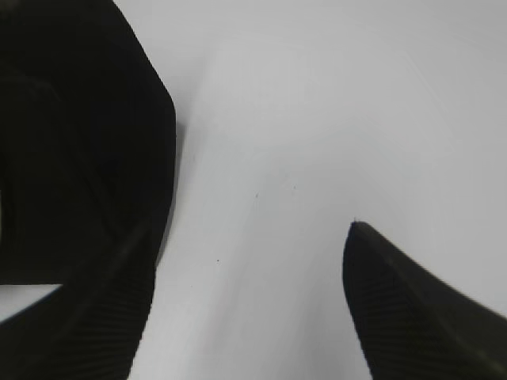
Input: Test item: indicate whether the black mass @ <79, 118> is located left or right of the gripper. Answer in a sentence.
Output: In this image, the black mass @ <79, 118> sits on the gripper's left.
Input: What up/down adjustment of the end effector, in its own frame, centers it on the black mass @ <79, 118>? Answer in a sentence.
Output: The up/down move of the end effector in its own frame that lines it up with the black mass @ <79, 118> is 0.021 m up.
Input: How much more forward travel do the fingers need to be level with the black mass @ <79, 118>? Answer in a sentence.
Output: The along-axis distance from the fingertips to the black mass @ <79, 118> works out to 0.083 m.
